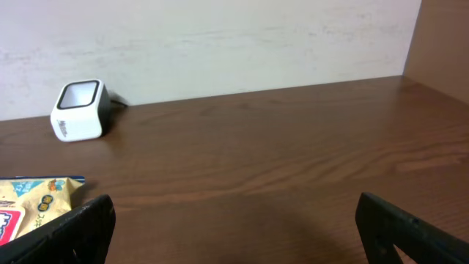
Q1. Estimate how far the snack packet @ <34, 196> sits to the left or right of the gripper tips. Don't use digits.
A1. Two hundred thirty-six millimetres left.

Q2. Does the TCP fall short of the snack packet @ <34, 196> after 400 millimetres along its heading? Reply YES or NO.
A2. NO.

